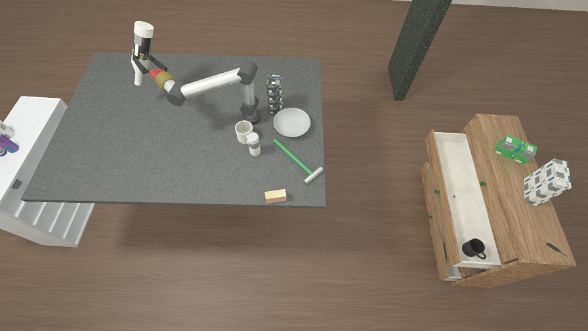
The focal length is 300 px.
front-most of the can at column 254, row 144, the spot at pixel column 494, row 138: The can at column 254, row 144.
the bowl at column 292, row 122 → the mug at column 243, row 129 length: 0.26 m.
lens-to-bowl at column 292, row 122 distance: 1.61 m.
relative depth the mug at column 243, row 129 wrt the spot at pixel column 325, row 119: -1.16 m.
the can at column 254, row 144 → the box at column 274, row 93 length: 0.29 m.
